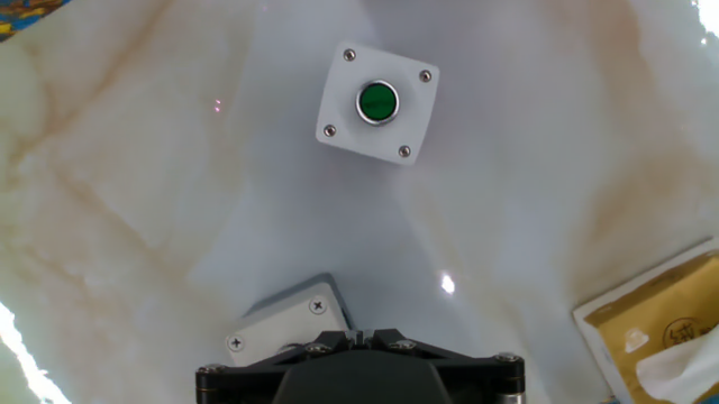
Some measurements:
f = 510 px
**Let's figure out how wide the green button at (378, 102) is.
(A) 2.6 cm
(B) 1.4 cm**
A

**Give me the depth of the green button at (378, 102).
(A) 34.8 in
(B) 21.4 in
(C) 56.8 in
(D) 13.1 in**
D

